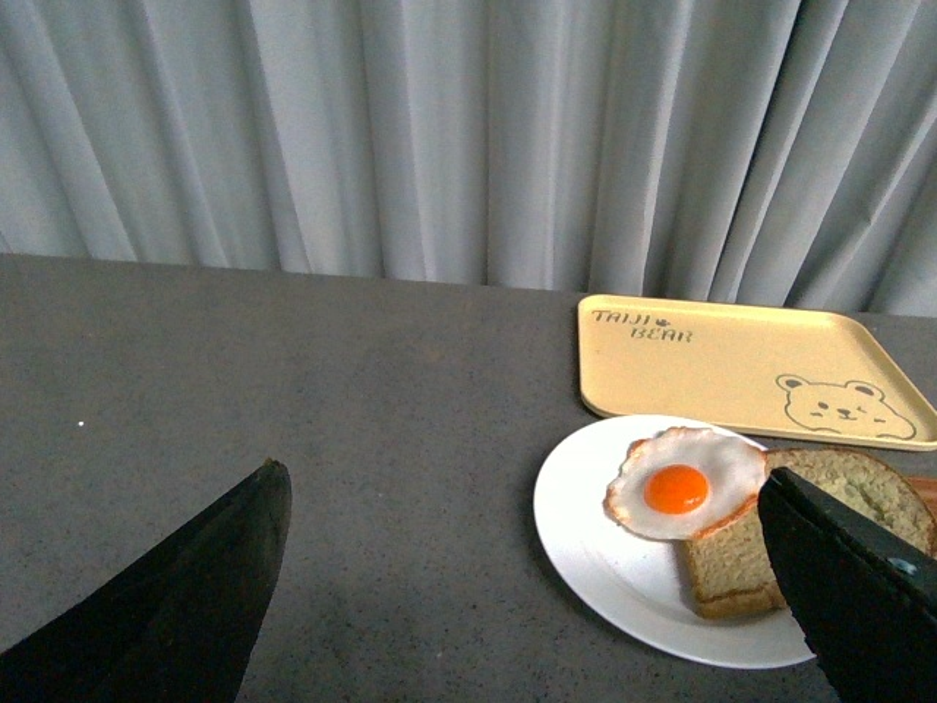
[request] Where would you grab the fried egg at <688, 482>, its right or left side, to pull it out toward the nearest side edge of the image?
[reply] right
[request] Suppose a robot drags the plate at <633, 579> a little to the left. Relative to the image, is that toward the centre or away from the centre?
[reply] toward the centre
